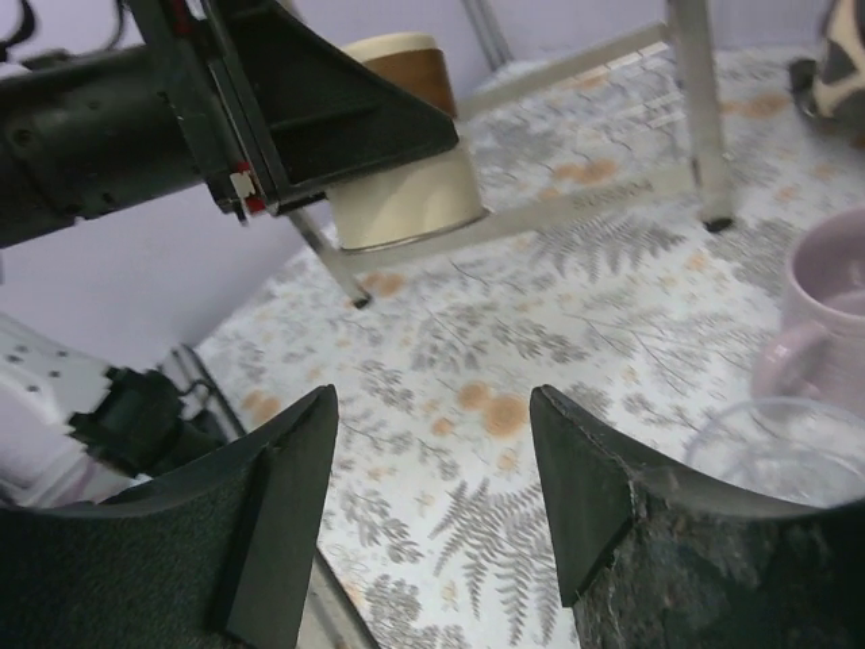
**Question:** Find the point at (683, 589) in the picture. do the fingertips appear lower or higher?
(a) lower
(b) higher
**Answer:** b

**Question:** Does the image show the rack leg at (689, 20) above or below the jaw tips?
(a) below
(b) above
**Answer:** b

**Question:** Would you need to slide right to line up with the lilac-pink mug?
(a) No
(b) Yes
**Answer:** b

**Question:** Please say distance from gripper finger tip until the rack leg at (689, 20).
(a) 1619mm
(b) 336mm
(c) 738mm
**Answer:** b

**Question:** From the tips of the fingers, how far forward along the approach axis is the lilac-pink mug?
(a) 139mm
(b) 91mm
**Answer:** b

